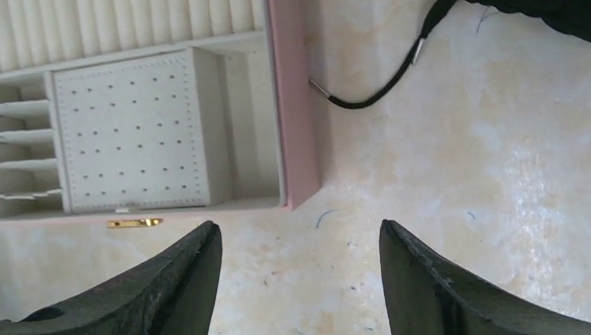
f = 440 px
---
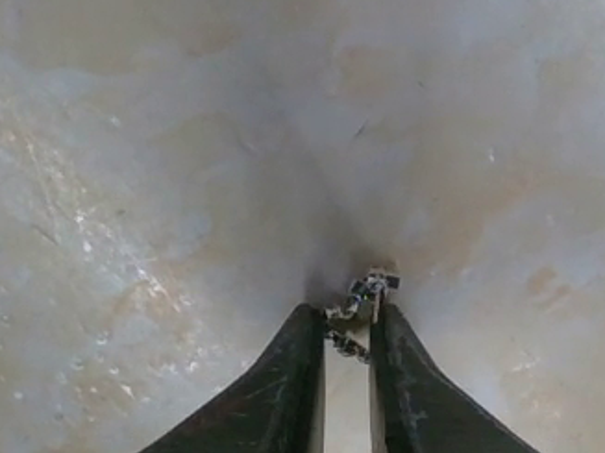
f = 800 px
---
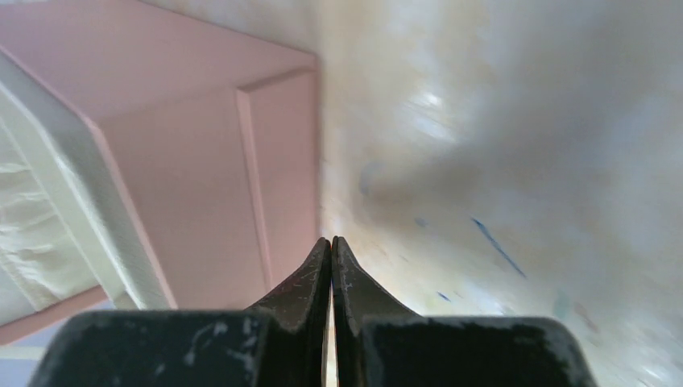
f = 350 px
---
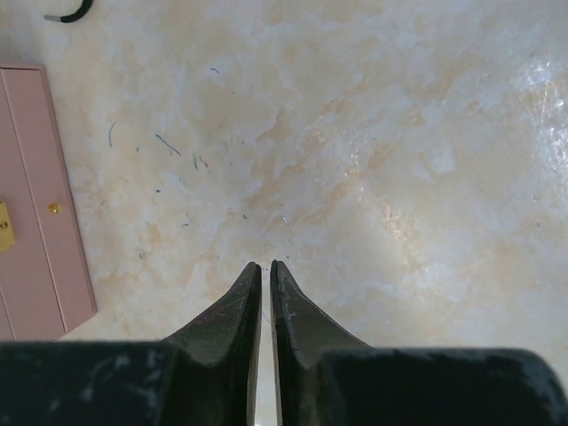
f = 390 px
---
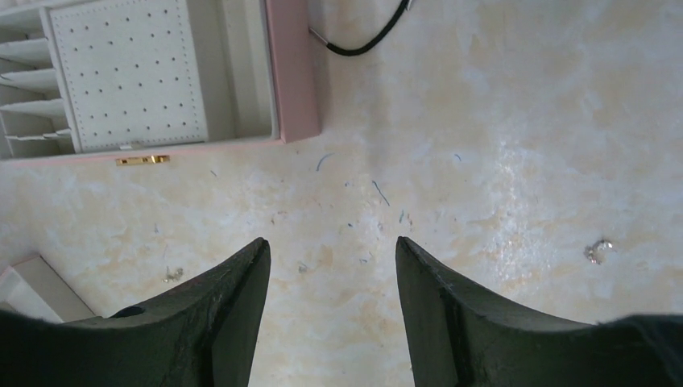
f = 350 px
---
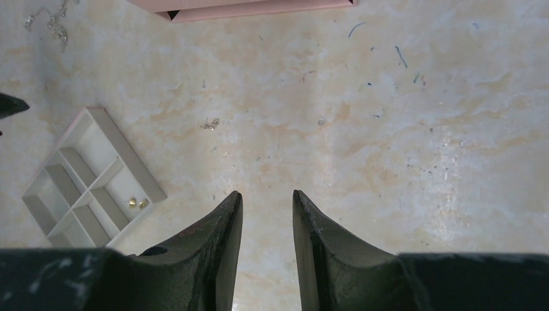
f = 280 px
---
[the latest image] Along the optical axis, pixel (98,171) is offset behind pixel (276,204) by 3.2 inches.
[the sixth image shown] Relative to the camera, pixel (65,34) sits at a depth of 16.3 inches.
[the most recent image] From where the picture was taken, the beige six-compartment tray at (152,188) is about 15.0 inches away.
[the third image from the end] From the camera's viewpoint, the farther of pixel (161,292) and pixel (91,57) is pixel (161,292).
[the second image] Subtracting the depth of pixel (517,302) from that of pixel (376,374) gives -1.2 inches.
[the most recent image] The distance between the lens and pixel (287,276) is 13.6 inches.
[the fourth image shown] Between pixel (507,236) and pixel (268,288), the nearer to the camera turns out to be pixel (268,288).
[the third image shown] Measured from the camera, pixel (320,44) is 4.9 inches away.
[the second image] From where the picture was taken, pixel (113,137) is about 5.3 inches away.
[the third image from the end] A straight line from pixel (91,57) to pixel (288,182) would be 7.0 inches long.
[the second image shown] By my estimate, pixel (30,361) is 6.4 inches from the camera.
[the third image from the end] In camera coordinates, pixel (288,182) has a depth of 9.9 inches.
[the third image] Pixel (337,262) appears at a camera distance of 4.4 inches.
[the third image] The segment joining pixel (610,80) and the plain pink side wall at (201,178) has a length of 4.3 inches.
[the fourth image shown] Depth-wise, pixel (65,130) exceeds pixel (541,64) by 5.1 inches.
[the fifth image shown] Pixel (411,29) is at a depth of 9.9 inches.
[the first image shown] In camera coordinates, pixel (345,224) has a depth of 13.0 inches.
